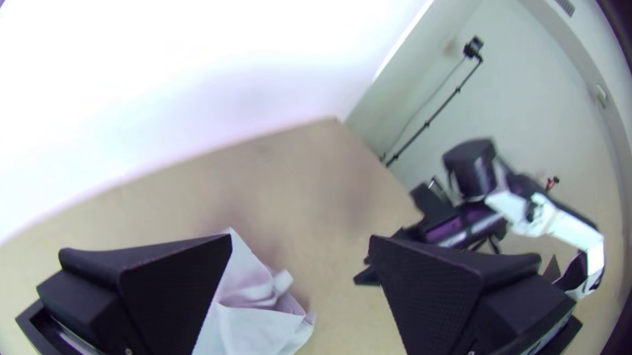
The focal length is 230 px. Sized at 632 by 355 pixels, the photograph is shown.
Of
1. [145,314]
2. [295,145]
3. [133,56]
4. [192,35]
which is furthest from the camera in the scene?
[295,145]

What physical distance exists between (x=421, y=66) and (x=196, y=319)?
1.548 m

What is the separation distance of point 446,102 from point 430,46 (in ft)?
1.153

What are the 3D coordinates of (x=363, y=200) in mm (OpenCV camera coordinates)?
(107, 53, 522)

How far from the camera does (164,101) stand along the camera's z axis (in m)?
0.268

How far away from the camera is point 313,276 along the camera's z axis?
0.351 meters

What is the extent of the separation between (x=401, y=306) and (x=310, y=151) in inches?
18.84

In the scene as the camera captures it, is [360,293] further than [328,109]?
No

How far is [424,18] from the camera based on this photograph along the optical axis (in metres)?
0.674

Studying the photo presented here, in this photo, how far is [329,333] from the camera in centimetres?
29.8

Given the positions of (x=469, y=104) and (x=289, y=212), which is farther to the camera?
(x=469, y=104)

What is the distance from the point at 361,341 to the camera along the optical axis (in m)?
0.309

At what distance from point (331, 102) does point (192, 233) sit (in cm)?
56.6

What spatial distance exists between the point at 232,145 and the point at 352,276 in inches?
13.25

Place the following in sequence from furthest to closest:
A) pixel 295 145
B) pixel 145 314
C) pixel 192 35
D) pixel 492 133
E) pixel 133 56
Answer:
pixel 492 133, pixel 295 145, pixel 192 35, pixel 133 56, pixel 145 314

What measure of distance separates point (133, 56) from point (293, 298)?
37.8cm

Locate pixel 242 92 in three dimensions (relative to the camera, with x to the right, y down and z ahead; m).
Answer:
(-0.131, -0.154, 0.387)

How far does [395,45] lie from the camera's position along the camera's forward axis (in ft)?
2.321

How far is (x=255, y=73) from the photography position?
371 millimetres

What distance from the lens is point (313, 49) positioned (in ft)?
1.419

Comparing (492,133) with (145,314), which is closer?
(145,314)

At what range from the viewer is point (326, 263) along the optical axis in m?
0.379

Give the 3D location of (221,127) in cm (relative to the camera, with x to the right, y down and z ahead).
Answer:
(-17.8, -9.7, 41.1)
